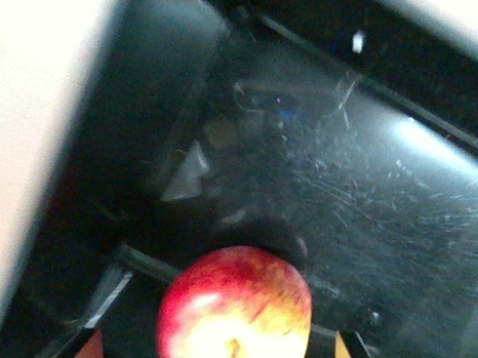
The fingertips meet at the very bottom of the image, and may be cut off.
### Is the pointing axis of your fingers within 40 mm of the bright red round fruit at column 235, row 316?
yes

